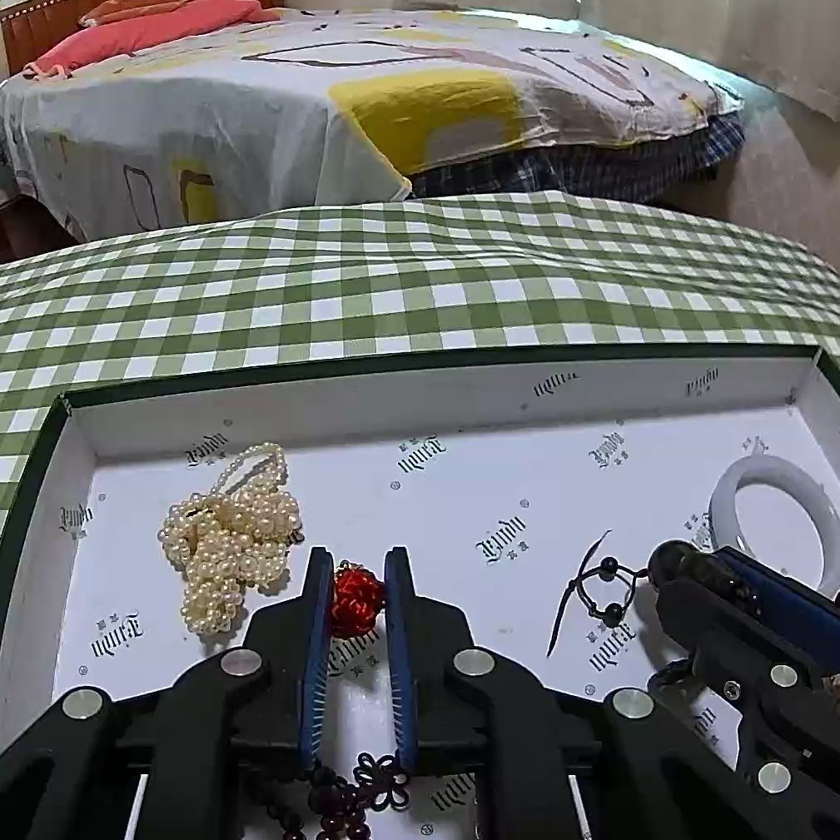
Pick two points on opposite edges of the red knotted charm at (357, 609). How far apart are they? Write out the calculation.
Real span: about 1.8 cm
Opposite edges: (355, 636), (361, 566)
Apparent span = sqrt((361 - 355)^2 + (636 - 566)^2) = 70 px
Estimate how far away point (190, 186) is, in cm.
50.0
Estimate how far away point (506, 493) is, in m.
0.17
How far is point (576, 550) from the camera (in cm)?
15.1
